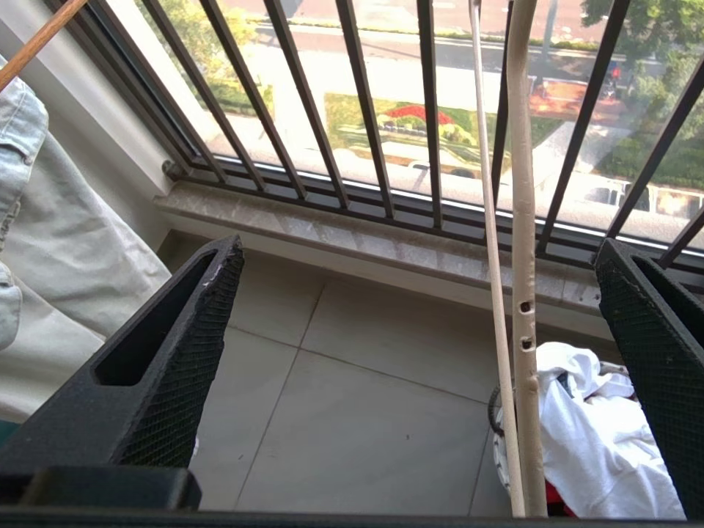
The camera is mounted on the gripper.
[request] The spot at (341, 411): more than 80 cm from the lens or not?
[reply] yes
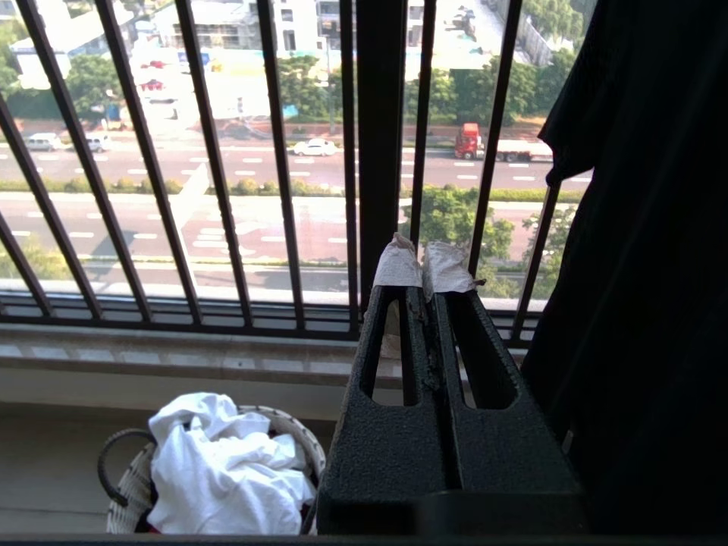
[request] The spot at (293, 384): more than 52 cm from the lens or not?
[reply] yes
